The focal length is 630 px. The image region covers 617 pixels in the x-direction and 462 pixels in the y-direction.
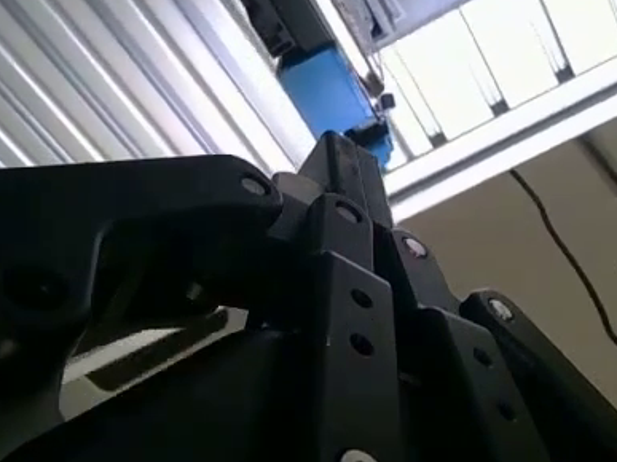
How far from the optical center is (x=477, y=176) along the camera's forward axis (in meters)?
0.381

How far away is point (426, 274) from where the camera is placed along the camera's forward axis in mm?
118

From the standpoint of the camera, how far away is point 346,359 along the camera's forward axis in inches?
3.10

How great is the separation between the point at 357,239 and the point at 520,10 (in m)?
0.266

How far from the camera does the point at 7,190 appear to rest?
0.081m

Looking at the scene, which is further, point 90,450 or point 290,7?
point 290,7

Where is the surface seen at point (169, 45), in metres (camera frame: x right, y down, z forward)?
(-0.076, -0.102, 0.341)

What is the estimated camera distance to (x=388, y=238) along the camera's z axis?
0.123 meters

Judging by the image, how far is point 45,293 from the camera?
0.074 m

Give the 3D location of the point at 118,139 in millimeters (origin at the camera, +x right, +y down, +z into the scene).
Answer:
(-114, -55, 376)

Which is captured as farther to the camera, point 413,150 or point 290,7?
point 413,150

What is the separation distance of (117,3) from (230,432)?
1.010ft

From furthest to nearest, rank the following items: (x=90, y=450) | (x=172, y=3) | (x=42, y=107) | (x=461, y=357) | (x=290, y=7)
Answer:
(x=42, y=107) > (x=172, y=3) > (x=290, y=7) > (x=461, y=357) > (x=90, y=450)

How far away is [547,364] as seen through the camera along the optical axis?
105 millimetres

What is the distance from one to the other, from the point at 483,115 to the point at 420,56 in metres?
0.053

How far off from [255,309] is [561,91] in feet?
0.976

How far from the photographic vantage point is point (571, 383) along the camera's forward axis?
0.104 m

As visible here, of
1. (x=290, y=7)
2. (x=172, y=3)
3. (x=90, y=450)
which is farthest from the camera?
(x=172, y=3)

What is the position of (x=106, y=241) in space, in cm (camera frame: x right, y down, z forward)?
(-2.7, 0.1, 8.6)

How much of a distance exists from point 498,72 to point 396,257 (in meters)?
0.260

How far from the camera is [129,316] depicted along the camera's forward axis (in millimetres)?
98

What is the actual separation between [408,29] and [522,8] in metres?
0.061

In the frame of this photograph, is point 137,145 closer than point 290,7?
No
